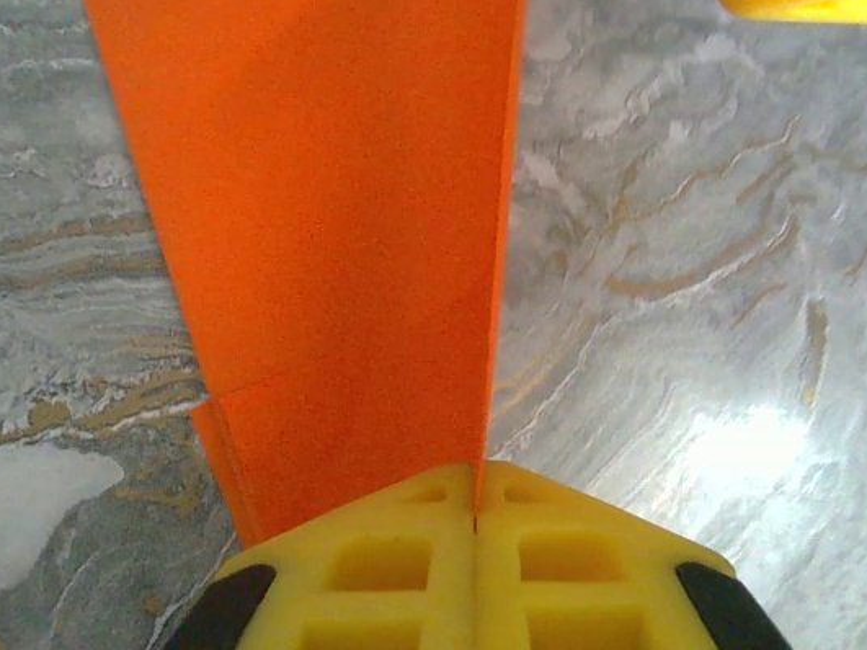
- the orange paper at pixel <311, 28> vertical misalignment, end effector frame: up 5.9 cm
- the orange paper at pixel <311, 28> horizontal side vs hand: left
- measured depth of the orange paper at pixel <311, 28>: 12.4 cm
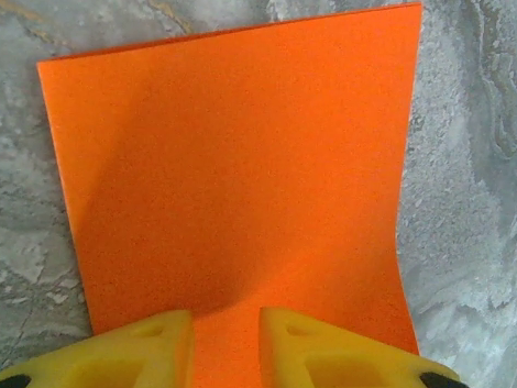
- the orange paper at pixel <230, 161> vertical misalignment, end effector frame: up 3.7 cm
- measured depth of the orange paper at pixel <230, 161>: 8.5 cm
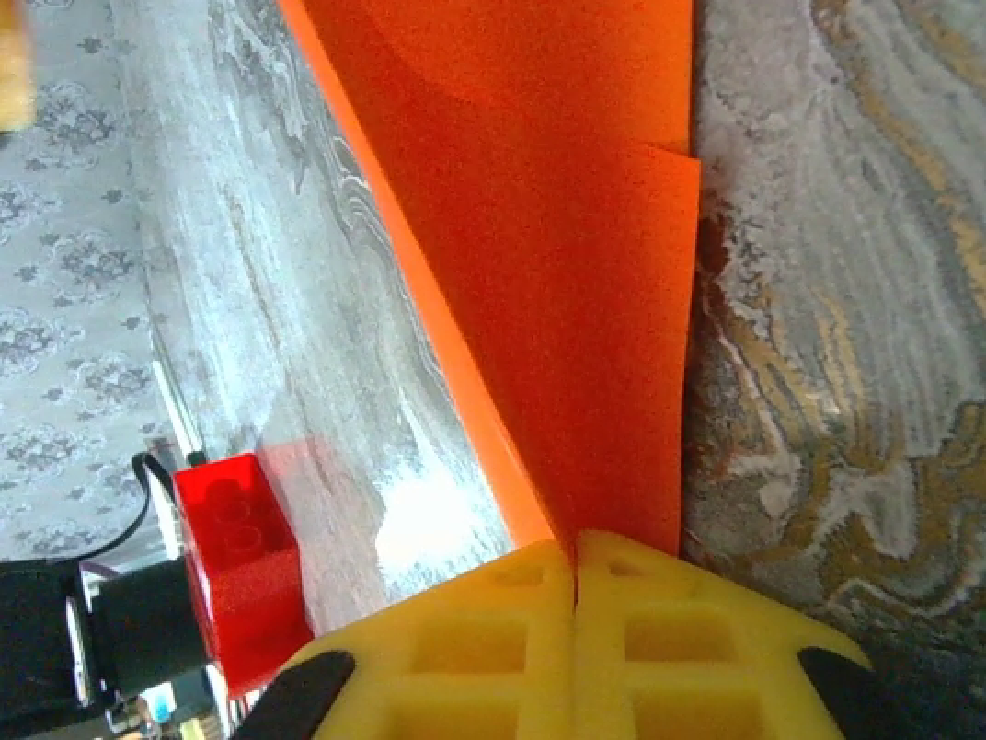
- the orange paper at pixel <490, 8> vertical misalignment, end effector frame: up 6.7 cm
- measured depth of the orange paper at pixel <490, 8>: 8.3 cm
